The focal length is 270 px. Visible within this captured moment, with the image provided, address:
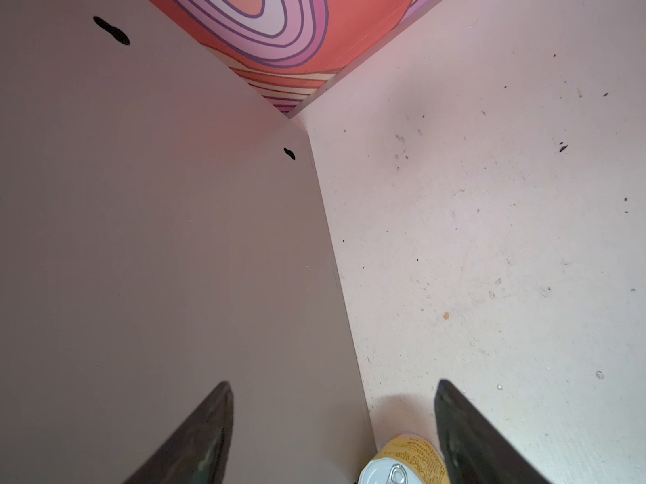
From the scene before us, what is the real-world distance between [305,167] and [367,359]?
0.276 m

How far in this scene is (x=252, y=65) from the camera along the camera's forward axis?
1.499 feet

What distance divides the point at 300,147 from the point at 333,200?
9.8 centimetres

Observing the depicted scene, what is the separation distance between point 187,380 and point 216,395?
119mm

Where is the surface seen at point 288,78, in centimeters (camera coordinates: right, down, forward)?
(-6.1, -27.4, 48.4)

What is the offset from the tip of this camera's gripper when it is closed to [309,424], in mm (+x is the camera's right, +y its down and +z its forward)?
(-14, 111, 163)

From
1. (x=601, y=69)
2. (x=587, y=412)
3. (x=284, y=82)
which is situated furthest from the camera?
(x=284, y=82)

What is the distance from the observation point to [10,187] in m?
0.143

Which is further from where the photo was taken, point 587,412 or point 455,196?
point 455,196

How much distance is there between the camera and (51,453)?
125 millimetres

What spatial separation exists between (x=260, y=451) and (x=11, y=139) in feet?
0.795

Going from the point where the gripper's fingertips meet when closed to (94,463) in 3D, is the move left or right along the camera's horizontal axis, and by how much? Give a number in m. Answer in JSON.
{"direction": "left", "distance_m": 0.112}

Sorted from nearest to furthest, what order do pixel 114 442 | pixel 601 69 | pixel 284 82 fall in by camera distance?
pixel 114 442, pixel 601 69, pixel 284 82

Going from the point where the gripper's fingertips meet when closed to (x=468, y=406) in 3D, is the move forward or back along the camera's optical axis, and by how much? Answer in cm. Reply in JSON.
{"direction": "back", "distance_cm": 1.8}

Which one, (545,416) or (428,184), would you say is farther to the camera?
(428,184)

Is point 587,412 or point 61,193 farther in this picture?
point 587,412

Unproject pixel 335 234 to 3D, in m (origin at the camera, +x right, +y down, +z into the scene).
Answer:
(0.019, -0.011, 0.408)

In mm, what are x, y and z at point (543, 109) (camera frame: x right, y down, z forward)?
(235, -133, 282)

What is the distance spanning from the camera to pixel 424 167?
0.347 meters

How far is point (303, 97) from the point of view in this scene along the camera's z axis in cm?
51.8

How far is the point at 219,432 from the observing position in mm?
82

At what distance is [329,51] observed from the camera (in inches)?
17.79

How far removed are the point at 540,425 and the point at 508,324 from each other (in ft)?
0.272

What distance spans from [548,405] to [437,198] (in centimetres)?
21.9

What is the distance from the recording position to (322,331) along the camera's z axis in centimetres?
32.2

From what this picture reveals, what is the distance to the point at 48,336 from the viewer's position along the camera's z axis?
0.136 meters

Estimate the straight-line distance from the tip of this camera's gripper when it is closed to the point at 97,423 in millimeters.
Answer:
129
